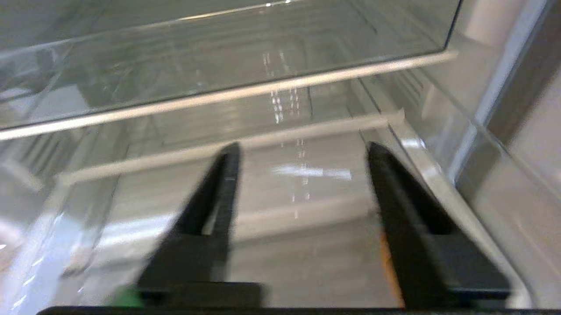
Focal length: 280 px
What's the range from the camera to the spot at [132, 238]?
0.384 metres

